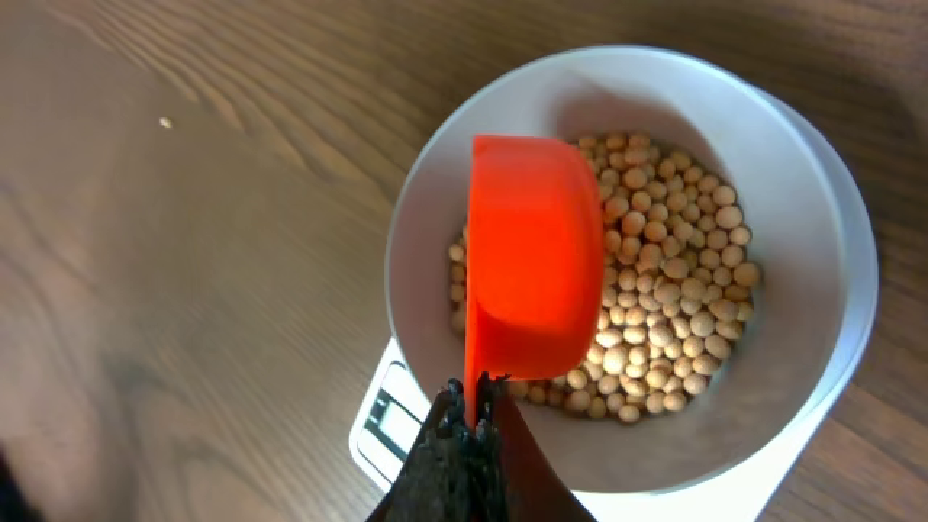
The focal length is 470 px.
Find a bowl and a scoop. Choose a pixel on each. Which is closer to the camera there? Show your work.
Bowl: at (601, 89), depth ≈ 14.0 cm
Scoop: at (537, 215), depth ≈ 9.5 cm
Compare the depths: 9.5 < 14.0
Closer to the camera: scoop
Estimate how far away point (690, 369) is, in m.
0.14
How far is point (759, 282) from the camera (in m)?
0.14
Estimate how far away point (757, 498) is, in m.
0.15
